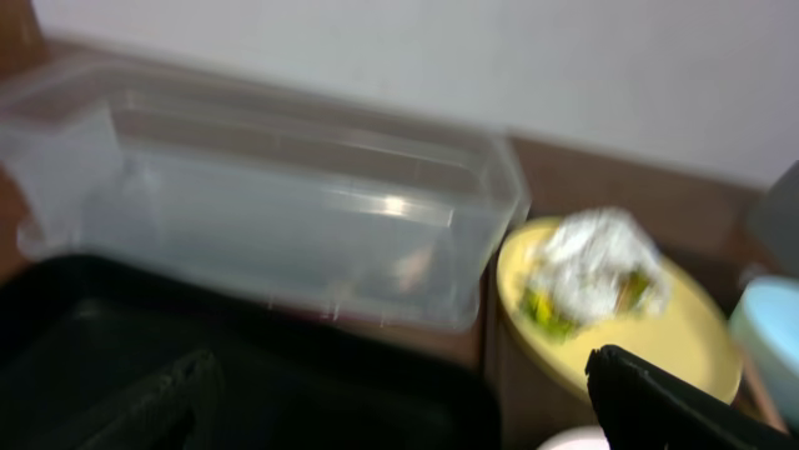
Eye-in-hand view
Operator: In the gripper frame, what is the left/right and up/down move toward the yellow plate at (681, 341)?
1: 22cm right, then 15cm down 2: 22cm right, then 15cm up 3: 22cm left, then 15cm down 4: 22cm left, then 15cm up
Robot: 1
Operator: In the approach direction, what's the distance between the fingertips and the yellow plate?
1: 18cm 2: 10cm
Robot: 1
